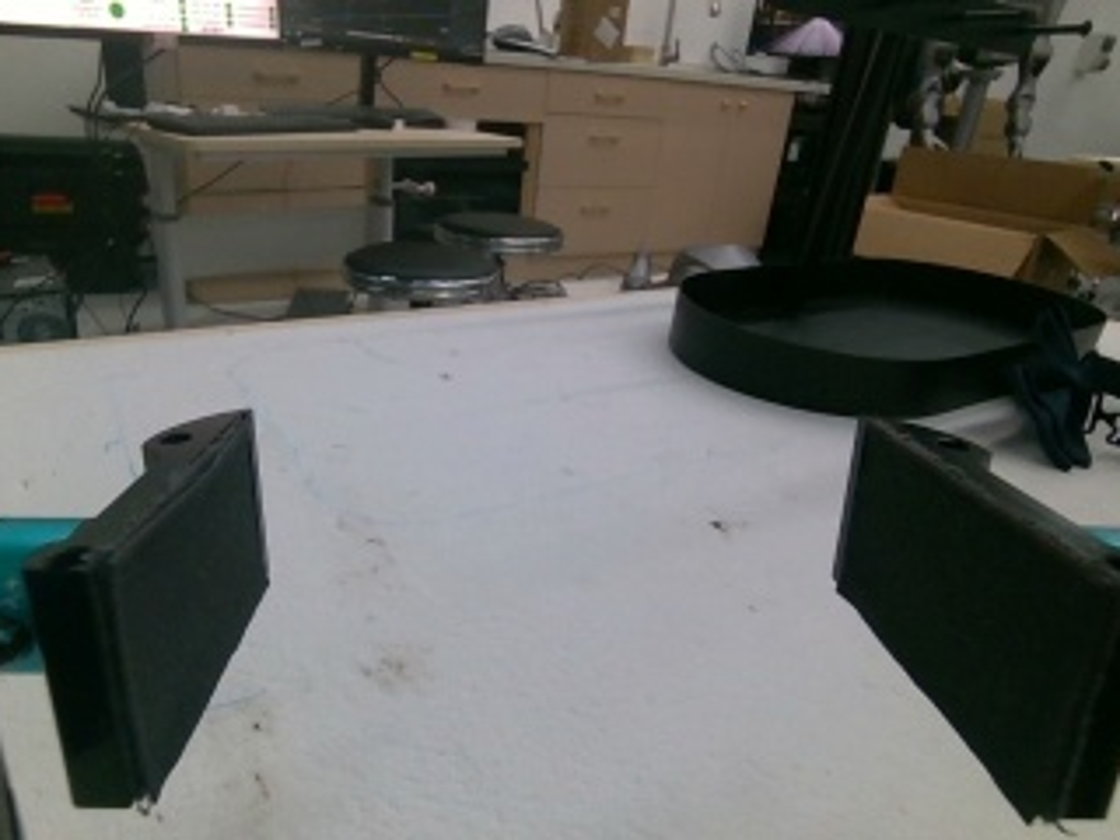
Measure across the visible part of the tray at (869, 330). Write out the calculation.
Actual span ≈ 24.0 cm
Edge pixels: (670, 339), (1097, 339)
Span in the image = 1097 − 670 = 427 px
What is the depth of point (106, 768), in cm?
6.7
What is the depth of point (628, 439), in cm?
34.2
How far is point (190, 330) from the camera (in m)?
0.44
